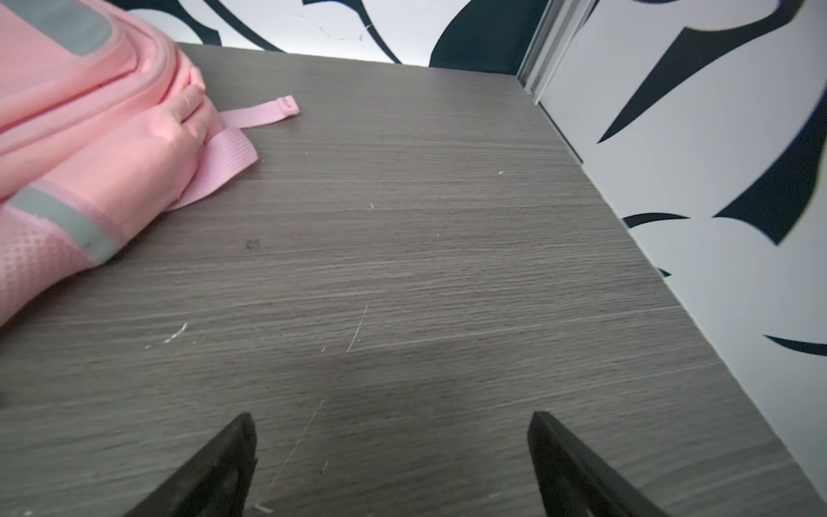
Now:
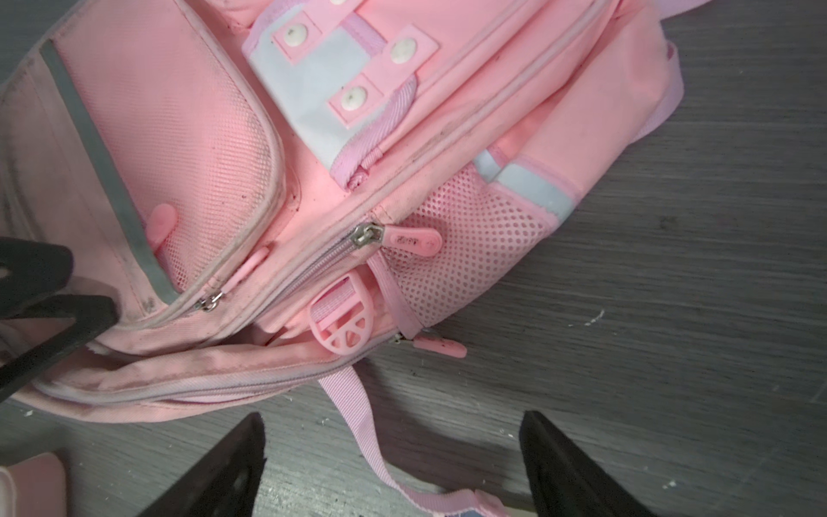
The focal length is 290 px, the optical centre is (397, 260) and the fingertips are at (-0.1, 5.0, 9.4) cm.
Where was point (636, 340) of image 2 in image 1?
[214, 343]
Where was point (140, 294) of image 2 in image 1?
out of view
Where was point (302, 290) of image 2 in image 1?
out of view
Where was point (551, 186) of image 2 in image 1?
[60, 198]
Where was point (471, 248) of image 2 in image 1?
out of view
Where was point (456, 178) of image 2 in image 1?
out of view
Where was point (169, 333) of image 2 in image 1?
out of view
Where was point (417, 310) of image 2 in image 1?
out of view
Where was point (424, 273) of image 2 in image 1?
out of view
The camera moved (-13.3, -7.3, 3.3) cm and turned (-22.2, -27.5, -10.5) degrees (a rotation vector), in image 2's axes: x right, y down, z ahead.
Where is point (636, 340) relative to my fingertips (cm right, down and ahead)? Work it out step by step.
Same point in image 1: (214, 343)
Lens distortion: small
Corrected for the turn = (214, 343) rotated by (22.2, 27.5, 10.5) degrees = (375, 206)
Parallax in x = 375 − 636 = -261 px
Pixels from centre = 375 − 397 = -22 px
Depth = (focal length × move right − pixels from centre × move ahead) ÷ parallax = (290 × (-13.3) − (-22) × 3.3) ÷ (-261) = (-3857 − (-72.6)) ÷ (-261) = -3784.4 ÷ (-261) = 14.5 cm
Right of the camera ≈ 12.0 cm
Down from the camera ≈ 3.8 cm
Offset = (right, down, depth) − fingertips = (12.0, 3.8, 14.5) − (-0.1, 5.0, 9.4) = (12.1, -1.2, 5.1) cm
Between the fingers? no
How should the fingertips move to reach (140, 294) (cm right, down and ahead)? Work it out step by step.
Same point in image 1: out of view, so can't triangulate
Depth by eye ≈ 15.1 cm
Right of the camera = (x − centre x) × depth ÷ focal length = (140 − 397) × 15.1 ÷ 290 = -13.4 cm
Down from the camera = (y − centre y) × depth ÷ focal length = (294 − 260) × 15.1 ÷ 290 = 1.8 cm
Offset = (right, down, depth) − fingertips = (-13.4, 1.8, 15.1) − (-0.1, 5.0, 9.4) = (-13.3, -3.2, 5.7) cm
Between the fingers? no
